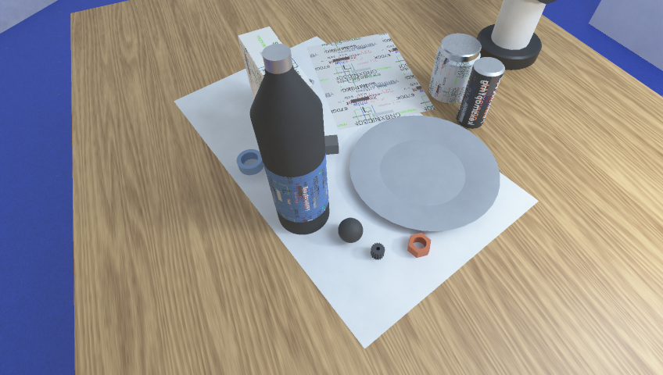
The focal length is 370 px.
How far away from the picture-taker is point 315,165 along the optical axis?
486 millimetres

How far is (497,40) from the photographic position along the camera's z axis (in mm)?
836

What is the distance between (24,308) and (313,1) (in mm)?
1604

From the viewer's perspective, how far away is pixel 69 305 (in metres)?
1.483

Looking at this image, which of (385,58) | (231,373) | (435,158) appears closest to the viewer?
(231,373)

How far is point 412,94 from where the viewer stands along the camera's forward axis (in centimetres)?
80.3

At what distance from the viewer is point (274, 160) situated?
0.464 m

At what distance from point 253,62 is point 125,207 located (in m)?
0.350

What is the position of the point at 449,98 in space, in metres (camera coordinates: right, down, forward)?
(0.244, -0.185, 0.767)

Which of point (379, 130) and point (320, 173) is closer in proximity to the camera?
point (320, 173)

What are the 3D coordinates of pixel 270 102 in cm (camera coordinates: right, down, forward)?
(-6.7, -9.3, 40.8)

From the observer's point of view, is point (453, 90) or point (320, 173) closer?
point (320, 173)

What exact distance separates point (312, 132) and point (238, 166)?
30.6cm

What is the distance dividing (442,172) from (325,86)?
1.085 ft

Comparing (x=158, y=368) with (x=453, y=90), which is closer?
(x=158, y=368)

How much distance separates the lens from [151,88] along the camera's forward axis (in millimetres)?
846

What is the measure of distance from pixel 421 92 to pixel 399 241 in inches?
14.53

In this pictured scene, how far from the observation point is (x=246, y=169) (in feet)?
2.208

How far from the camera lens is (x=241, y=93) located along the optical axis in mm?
824

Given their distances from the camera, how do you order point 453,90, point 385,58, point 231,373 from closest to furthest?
point 231,373 → point 453,90 → point 385,58

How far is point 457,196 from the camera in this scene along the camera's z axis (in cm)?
64.0

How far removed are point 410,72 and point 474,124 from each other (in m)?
0.211

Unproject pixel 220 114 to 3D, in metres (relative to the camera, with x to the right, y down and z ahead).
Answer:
(-0.234, -0.155, 0.786)
